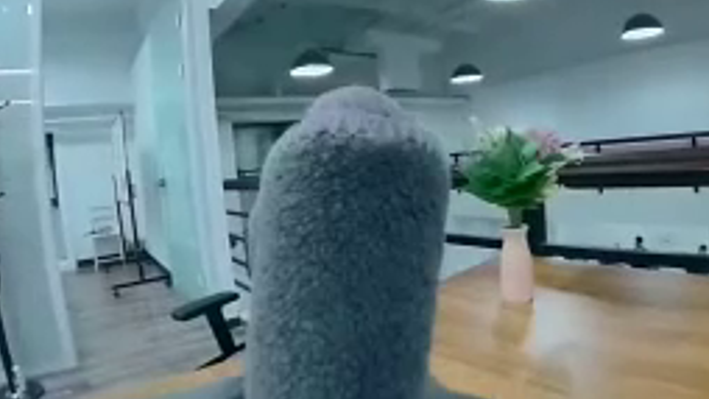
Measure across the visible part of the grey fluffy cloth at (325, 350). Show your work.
Physical size ≈ 3.2 cm
Edges: (248, 341), (426, 362)
Size in pixels = √((426 - 248)² + (362 - 341)²) = 179 px
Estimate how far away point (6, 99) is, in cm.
200.3
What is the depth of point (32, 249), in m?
2.055
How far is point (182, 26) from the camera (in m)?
2.635
